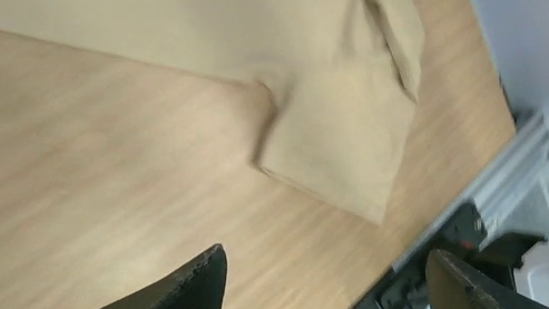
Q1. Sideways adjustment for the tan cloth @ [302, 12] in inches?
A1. Estimate: 1.2 in to the left.

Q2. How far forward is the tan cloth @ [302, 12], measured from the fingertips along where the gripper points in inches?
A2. Around 13.7 in forward.

